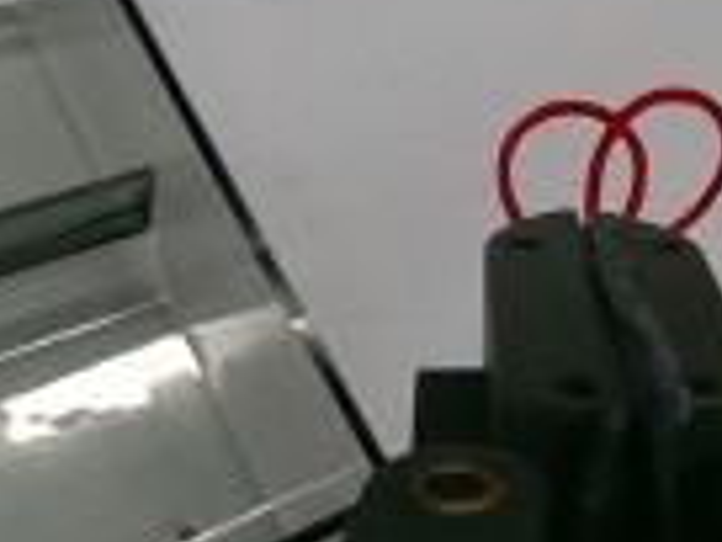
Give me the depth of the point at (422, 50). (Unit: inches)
8.7in.
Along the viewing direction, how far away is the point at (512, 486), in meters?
0.074m.
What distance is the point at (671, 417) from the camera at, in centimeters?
8.1cm.
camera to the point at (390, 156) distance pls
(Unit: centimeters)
20.7cm.
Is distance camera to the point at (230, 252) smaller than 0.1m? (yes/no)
No.
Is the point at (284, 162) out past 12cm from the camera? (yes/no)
Yes.
